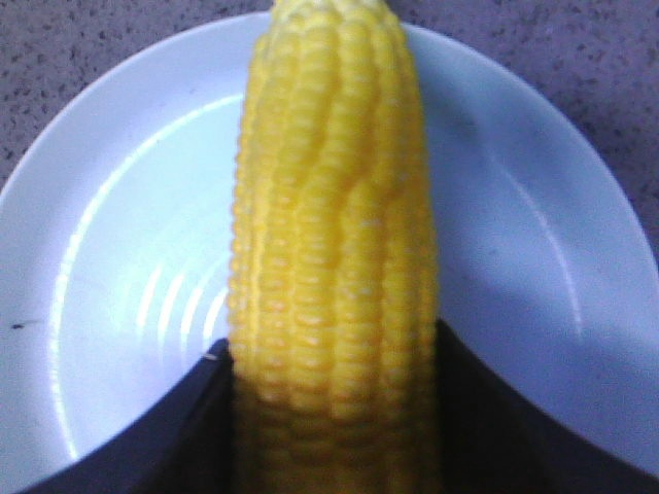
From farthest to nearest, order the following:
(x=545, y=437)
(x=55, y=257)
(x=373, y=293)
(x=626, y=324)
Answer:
(x=55, y=257), (x=626, y=324), (x=373, y=293), (x=545, y=437)

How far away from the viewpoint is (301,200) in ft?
0.328

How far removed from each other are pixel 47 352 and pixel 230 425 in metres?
0.080

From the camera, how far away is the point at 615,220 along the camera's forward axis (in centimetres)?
12.5

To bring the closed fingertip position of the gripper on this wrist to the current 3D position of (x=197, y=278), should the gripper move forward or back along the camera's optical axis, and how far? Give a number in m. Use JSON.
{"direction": "forward", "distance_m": 0.035}

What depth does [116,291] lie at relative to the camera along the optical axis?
0.153m

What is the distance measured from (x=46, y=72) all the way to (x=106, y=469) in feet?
0.456

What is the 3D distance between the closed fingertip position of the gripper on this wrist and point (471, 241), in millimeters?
55

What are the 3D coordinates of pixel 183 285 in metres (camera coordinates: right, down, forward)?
(-0.043, 0.015, 0.152)

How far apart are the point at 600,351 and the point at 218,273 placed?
0.106 m

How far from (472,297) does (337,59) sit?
76 millimetres

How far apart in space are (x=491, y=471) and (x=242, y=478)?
47 millimetres

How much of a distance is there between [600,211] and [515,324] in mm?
37

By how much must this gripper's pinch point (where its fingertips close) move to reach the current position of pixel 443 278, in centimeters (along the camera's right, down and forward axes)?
(3.0, -2.0, 2.7)

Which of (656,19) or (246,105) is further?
(656,19)

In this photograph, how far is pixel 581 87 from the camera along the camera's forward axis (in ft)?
0.477

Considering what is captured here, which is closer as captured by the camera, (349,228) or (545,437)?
(545,437)

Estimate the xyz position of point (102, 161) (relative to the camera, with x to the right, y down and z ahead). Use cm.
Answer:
(-6.5, -2.2, 14.9)

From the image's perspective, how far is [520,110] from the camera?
0.420 feet

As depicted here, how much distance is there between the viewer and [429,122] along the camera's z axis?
140 mm

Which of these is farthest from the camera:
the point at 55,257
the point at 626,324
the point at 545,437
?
the point at 55,257

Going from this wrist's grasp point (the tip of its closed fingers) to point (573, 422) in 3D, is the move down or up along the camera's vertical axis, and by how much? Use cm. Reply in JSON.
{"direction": "down", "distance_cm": 1.8}

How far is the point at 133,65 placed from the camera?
0.138 meters

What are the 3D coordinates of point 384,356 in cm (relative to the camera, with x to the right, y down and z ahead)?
(1.1, 2.3, 9.6)

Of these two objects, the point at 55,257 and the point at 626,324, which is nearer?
the point at 626,324

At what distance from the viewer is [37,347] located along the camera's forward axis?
0.489 feet

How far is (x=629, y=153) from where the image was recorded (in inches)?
5.67
